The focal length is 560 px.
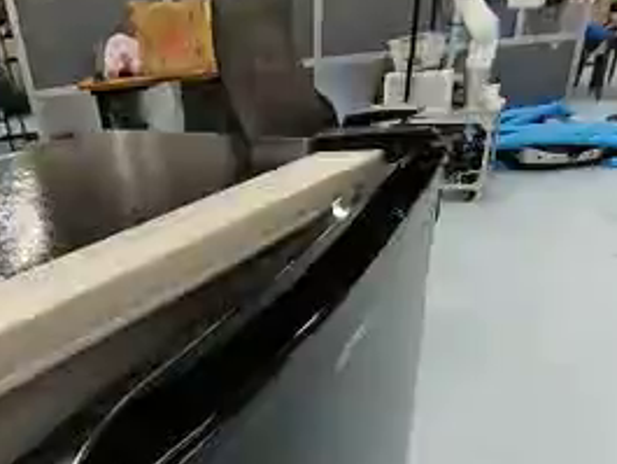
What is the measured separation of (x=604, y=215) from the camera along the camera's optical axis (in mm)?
2897

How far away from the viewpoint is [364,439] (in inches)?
15.24

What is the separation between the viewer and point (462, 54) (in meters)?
3.531

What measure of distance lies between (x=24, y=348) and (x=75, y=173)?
0.279m

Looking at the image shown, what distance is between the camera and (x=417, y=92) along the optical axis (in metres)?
3.246

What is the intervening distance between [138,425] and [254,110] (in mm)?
1500

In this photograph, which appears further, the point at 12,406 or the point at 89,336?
the point at 89,336

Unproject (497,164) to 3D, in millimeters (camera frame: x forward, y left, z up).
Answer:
(3856, -1135, 369)

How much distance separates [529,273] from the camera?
228.7 cm

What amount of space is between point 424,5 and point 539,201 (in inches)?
54.73

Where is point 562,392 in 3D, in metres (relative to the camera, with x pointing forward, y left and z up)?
(1.517, -0.666, -0.428)

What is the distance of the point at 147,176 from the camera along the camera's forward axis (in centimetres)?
45.5

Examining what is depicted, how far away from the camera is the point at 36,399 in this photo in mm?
232

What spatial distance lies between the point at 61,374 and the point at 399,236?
0.777 ft

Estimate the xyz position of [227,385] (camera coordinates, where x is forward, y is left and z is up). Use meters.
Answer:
(0.203, 0.030, -0.057)

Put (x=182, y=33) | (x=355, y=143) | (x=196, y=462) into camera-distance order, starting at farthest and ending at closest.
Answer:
(x=182, y=33) → (x=355, y=143) → (x=196, y=462)

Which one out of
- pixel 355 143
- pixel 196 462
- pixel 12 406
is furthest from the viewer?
pixel 355 143

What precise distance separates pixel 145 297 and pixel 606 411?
4.862ft

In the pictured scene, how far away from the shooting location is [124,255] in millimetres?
287

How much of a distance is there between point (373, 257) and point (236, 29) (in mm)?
1387

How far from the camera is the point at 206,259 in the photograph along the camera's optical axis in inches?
12.61

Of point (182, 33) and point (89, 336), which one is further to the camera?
point (182, 33)

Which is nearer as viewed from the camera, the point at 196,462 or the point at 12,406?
the point at 196,462
